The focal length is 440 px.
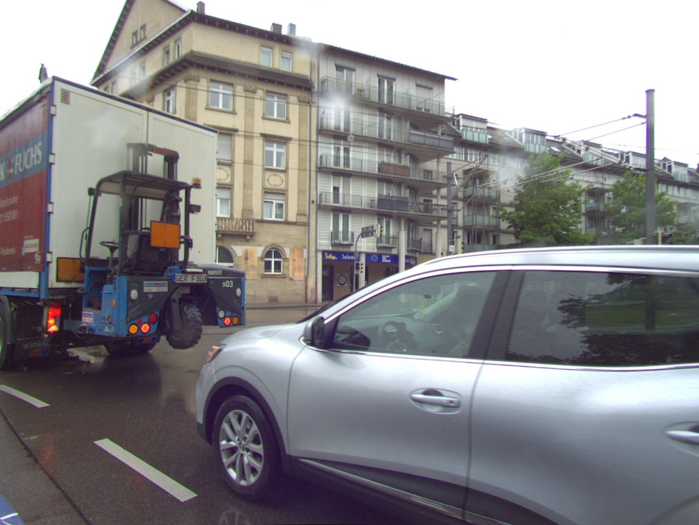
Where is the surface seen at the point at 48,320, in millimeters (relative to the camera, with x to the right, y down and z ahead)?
(-4058, 767, 5606)

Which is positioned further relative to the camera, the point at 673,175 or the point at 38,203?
the point at 673,175

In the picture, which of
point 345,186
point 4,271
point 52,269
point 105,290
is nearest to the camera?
point 105,290

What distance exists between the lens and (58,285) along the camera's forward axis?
202 inches

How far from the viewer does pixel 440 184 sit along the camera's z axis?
122 feet

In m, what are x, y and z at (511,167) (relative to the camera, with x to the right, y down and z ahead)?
(17.15, -9.81, 47.75)

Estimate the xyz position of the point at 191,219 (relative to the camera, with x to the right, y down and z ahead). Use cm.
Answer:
(-250, -66, 672)

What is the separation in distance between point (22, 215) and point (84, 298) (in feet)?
5.57

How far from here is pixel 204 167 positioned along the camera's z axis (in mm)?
6952

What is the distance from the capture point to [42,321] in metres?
5.57

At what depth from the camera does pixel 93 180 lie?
552cm

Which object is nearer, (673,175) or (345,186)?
(345,186)

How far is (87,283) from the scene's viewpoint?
5130 mm

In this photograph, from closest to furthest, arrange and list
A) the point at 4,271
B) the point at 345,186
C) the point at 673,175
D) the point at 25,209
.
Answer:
the point at 25,209 → the point at 4,271 → the point at 345,186 → the point at 673,175

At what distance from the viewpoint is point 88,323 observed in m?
6.71

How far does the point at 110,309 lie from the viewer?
4.72 metres

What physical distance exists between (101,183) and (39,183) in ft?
2.40

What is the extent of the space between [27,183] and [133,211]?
1.47 metres

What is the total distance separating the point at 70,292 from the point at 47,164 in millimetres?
1554

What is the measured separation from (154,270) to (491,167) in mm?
45322

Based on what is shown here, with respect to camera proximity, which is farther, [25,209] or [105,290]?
[25,209]

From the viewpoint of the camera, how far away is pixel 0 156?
6330 mm

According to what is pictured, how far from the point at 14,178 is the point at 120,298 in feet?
10.2
